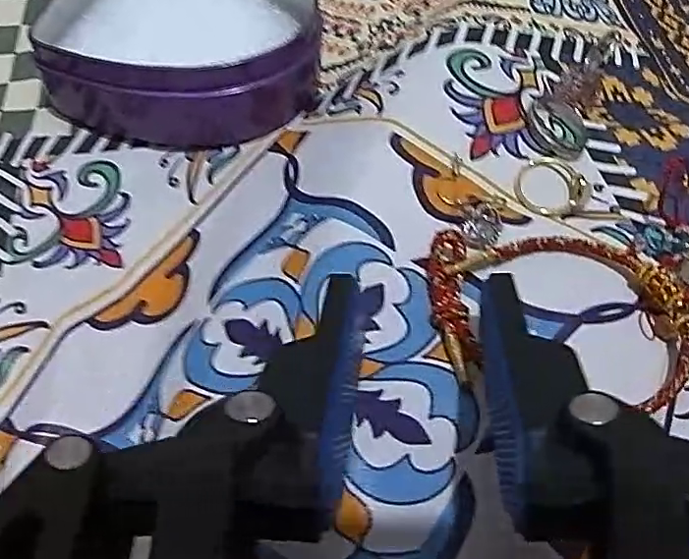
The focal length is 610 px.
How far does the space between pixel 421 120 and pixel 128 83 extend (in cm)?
9.1

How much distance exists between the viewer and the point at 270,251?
156 mm

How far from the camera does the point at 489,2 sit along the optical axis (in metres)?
0.20

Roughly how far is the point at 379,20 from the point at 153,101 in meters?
0.10

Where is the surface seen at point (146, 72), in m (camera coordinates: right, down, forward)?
(-0.061, -0.059, 0.167)

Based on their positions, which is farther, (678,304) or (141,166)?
(141,166)

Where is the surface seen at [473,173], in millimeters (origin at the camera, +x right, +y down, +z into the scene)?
(35, -29, 162)

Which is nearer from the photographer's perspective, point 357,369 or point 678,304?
point 357,369

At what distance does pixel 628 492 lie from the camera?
0.06 meters

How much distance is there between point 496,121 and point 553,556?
12.2 centimetres

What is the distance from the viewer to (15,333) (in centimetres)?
15.1

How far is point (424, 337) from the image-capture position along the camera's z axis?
0.444ft

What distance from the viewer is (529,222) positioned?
0.16 meters

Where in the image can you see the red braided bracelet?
[568,287]

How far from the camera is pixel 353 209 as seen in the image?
0.15 meters

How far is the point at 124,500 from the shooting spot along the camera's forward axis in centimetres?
7.3

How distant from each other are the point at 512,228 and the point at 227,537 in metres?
0.11

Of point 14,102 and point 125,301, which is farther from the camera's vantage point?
point 14,102
